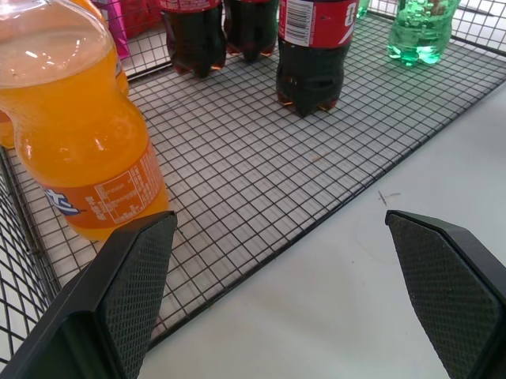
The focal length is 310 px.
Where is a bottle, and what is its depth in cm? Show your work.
Position in the image: (83, 145)
Edges: (16, 135), (121, 94)
Size in the image = sqrt((121 - 16)^2 + (135 - 94)^2) = 113 px
Real size: about 4.9 cm
Depth = focal length * real size / size in the image = 310 * 4.9 / 113 = 13.4 cm
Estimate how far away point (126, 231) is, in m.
0.080
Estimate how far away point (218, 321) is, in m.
0.173
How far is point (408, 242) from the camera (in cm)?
9.1
